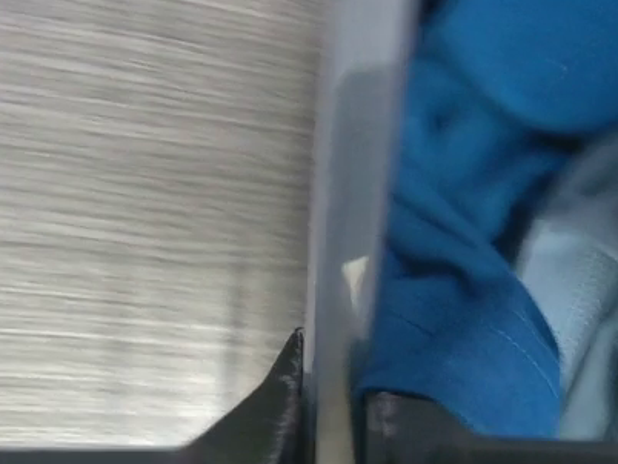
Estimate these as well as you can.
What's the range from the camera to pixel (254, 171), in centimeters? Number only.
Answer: 18.8
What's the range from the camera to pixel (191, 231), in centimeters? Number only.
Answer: 18.7
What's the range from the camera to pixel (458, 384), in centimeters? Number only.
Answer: 10.4
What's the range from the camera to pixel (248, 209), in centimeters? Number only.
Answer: 18.9
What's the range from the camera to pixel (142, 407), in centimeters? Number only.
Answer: 19.4
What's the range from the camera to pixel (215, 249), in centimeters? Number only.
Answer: 18.9
